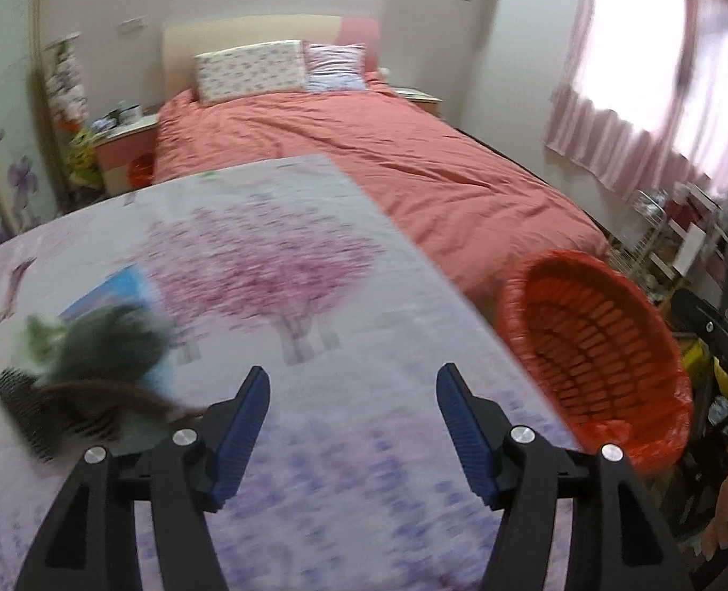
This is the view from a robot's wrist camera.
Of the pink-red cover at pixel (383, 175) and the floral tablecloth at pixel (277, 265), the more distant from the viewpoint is the pink-red cover.
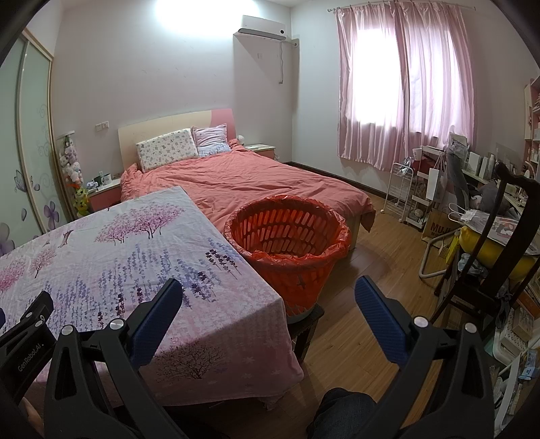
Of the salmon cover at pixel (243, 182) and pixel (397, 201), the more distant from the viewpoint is pixel (397, 201).
